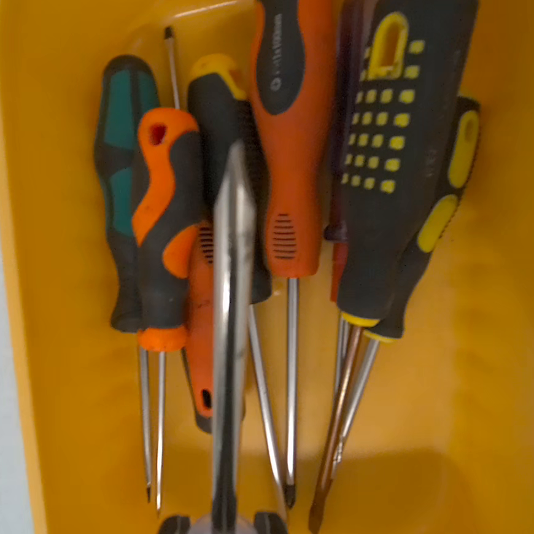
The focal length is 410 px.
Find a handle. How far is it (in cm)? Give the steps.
Pixel: (293, 59)
Opposite edges: (254, 114), (330, 115)
Apparent span = √((330 - 254)² + (115 - 114)²) = 76 px
Actual span ≈ 2.7 cm
Depth = focal length · actual span / apparent span = 410 · 2.7 / 76 = 14.6 cm
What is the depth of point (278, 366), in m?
0.190
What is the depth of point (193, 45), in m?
0.178
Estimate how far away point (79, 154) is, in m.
0.173
